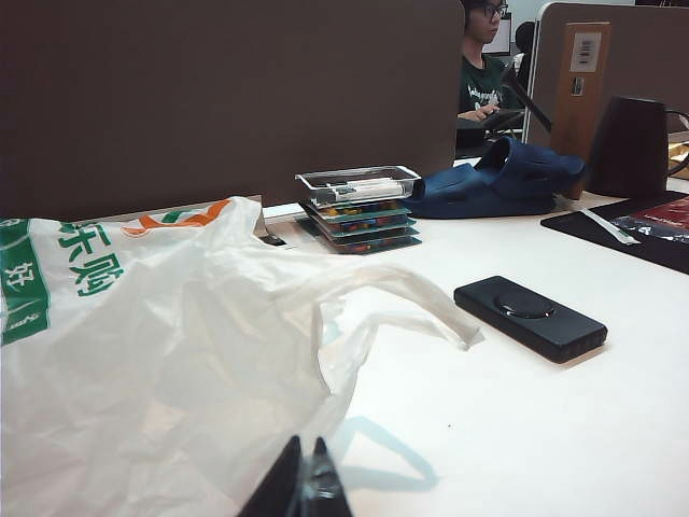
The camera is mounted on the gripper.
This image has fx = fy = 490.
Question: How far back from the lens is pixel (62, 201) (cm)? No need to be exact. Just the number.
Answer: 67

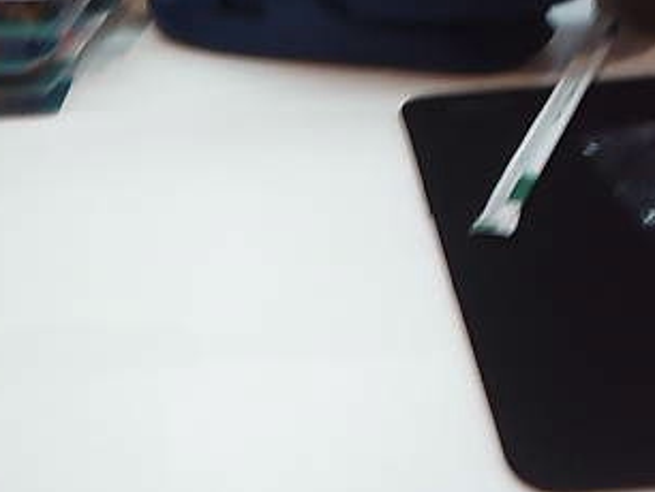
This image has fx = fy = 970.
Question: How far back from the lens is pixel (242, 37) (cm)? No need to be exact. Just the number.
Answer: 62

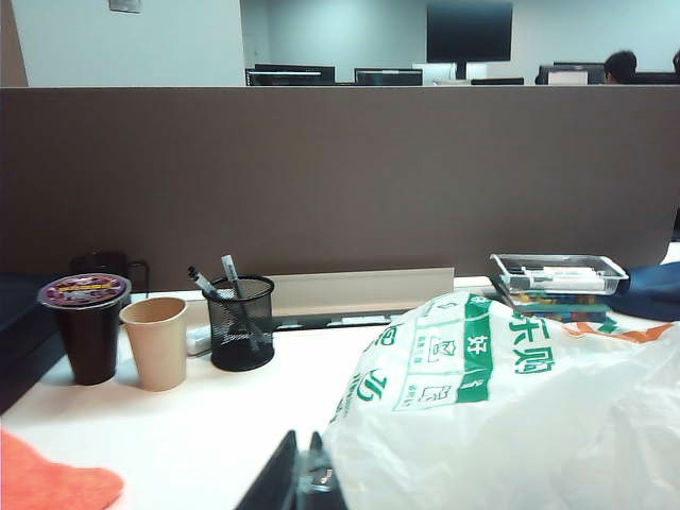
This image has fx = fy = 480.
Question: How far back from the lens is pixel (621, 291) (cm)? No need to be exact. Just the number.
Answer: 77

